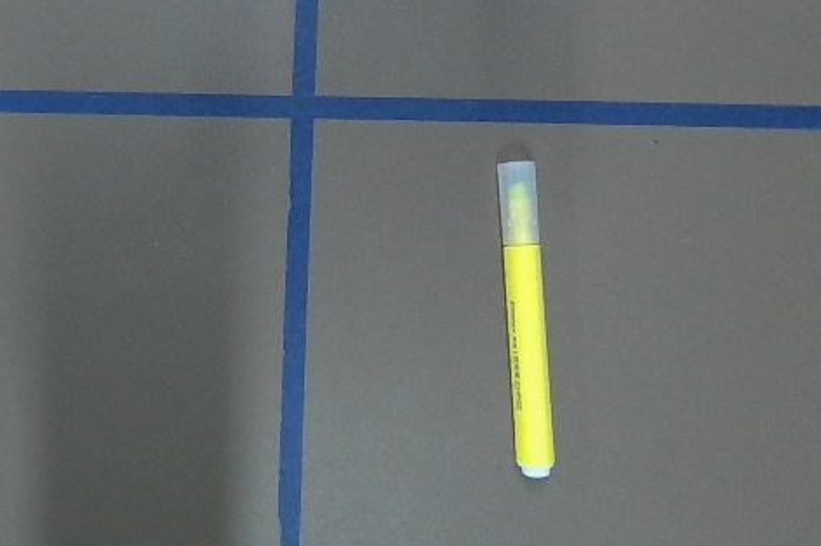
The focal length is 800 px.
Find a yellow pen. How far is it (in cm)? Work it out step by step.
Pixel: (533, 423)
Edges: (515, 162), (536, 476)
Apparent size = √((536 - 515)² + (476 - 162)²) = 315 px
Actual size ≈ 13.3 cm
Distance = focal length × actual size / apparent size = 800 × 13.3 / 315 = 33.8 cm
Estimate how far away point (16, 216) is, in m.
0.36
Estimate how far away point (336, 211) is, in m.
0.35
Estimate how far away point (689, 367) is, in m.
0.35
